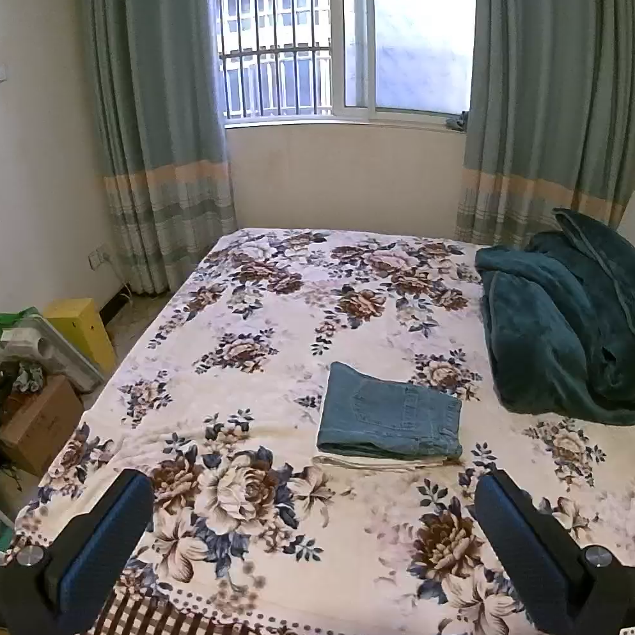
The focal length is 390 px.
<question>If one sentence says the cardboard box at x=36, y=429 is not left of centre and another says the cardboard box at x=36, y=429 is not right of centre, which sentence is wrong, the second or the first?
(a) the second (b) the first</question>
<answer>b</answer>
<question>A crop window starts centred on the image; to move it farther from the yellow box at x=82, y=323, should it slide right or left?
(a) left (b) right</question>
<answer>b</answer>
